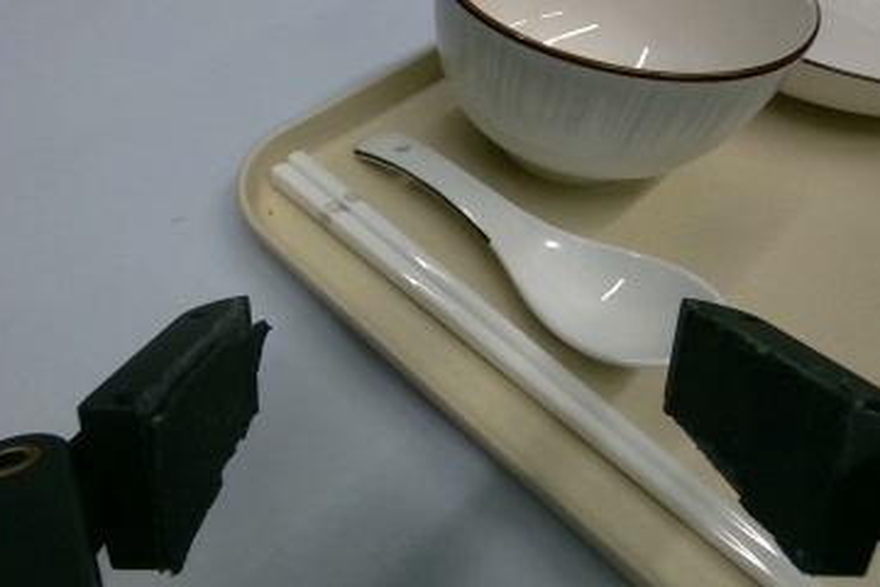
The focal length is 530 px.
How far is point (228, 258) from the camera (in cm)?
17.6
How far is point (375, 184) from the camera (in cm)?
19.6
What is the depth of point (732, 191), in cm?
20.4
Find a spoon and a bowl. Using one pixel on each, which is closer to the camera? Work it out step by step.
Spoon: pixel (605, 292), depth ~ 17.1 cm
Bowl: pixel (607, 86), depth ~ 14.4 cm
Compare the depths: 14.4 < 17.1
Closer: bowl
